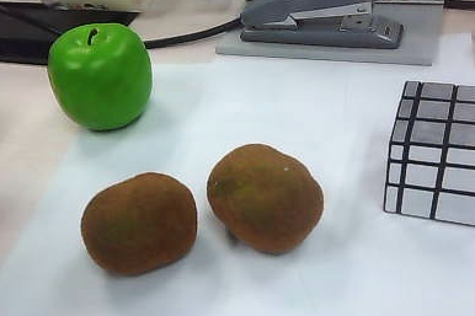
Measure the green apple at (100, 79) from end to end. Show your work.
Real size ≈ 7.9 cm
Endpoints: (100, 23), (100, 129)
Size in the image = 129 - 23 = 106 px
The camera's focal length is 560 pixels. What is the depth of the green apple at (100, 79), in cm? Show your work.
Depth = focal length × real size / size in the image = 560 × 7.9 / 106 = 41.7 cm
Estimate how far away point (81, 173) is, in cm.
42.3
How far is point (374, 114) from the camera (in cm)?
41.3
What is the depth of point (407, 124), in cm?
31.4
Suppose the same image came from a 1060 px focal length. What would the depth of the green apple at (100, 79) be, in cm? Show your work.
Depth = focal length × real size / size in the image = 1060 × 7.9 / 106 = 79.0 cm
